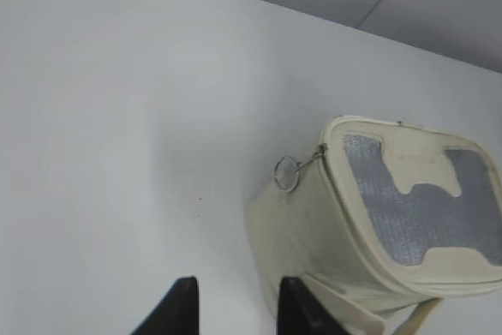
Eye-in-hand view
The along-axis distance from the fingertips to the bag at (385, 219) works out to one hundred seventy-nine millimetres.
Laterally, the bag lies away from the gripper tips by one hundred seven millimetres right.
